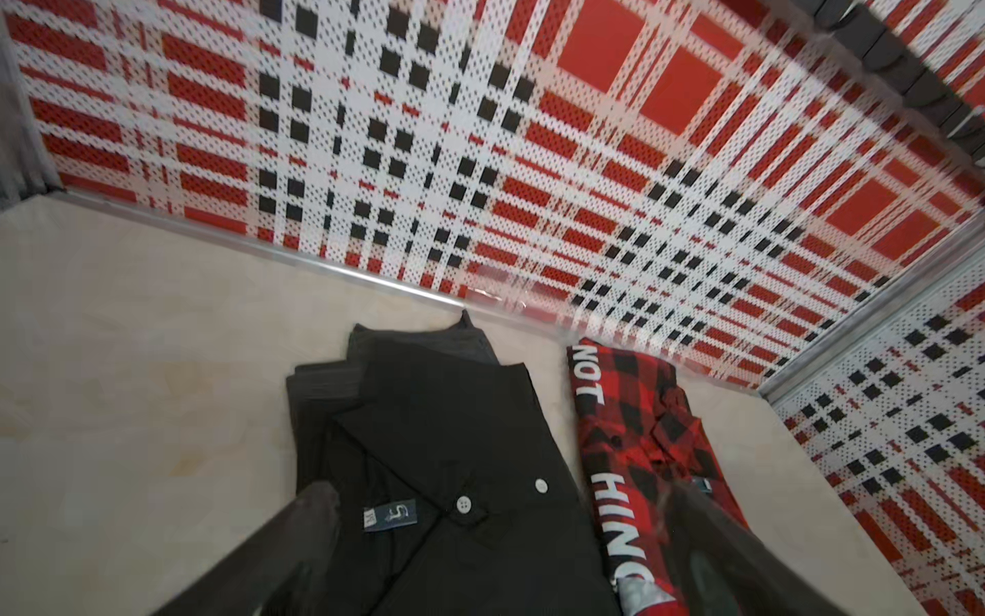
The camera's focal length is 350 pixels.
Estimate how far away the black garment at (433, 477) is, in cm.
30.9
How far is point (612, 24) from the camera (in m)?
0.363
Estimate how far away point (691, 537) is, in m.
0.083
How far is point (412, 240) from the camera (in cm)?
49.7
